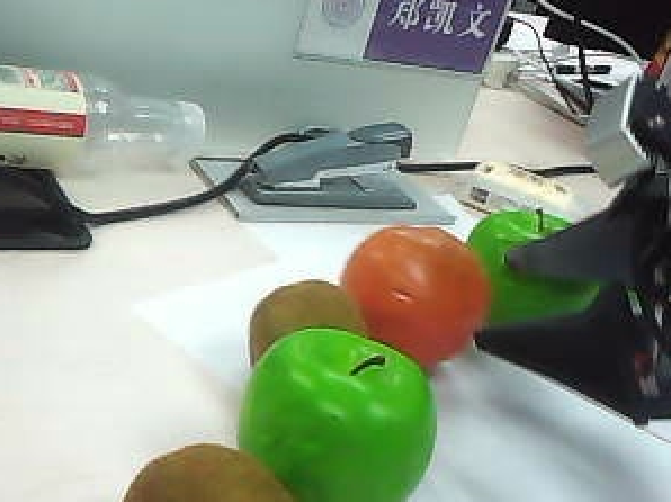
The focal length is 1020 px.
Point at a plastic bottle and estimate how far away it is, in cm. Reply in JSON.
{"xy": [41, 118], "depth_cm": 62.5}
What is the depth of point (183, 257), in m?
0.607
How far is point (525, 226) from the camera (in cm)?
59.9
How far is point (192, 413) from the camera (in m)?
0.472
